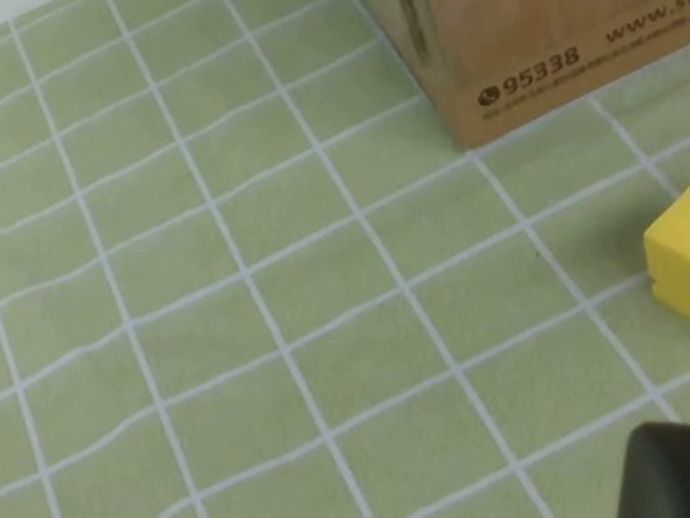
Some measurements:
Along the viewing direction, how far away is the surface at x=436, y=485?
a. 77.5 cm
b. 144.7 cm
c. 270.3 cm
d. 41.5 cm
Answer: d.
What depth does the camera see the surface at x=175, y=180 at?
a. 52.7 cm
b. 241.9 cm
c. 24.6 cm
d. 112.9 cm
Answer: a.
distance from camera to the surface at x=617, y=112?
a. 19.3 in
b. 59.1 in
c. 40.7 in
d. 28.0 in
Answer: a.
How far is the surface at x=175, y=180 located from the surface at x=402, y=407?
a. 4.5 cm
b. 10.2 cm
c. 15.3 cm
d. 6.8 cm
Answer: c.
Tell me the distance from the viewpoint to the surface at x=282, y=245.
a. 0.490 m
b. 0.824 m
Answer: a.
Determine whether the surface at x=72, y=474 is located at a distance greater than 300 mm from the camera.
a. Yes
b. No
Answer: a.
